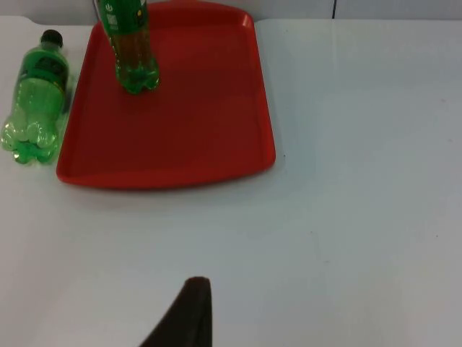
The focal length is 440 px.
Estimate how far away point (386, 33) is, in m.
0.688
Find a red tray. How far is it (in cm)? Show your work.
Location: (199, 130)
Endpoints: (73, 108), (262, 81)
Size in pixels = √((262 − 73)² + (108 − 81)²) = 191 px
True size ≈ 25.6 cm
Depth = focal length × true size / size in pixels = 440 × 25.6 / 191 = 59.0 cm
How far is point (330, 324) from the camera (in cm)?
39.3
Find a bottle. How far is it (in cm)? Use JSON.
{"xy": [29, 131], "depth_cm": 50.8}
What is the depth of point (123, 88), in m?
0.618
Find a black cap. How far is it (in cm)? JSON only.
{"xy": [52, 36], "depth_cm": 64.5}
